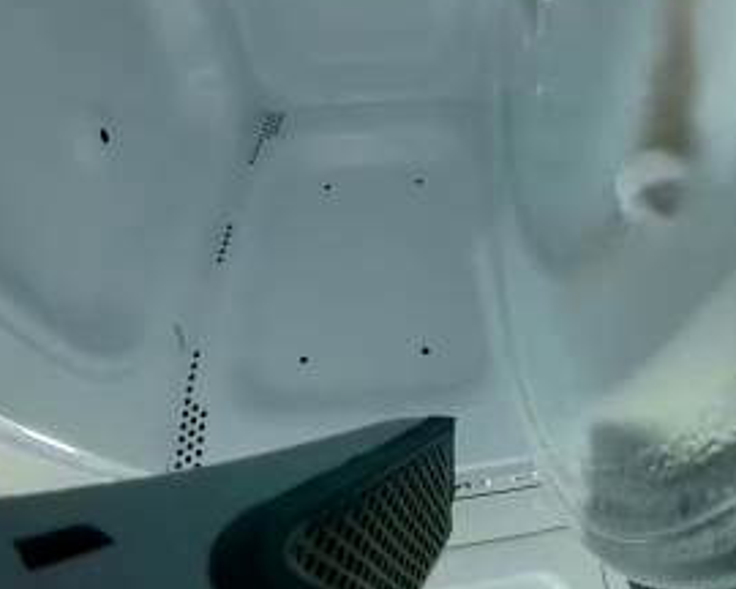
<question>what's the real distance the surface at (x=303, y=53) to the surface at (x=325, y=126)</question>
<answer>0.06 m</answer>
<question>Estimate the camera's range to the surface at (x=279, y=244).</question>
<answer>0.27 m</answer>
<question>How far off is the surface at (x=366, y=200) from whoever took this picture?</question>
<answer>0.28 m</answer>
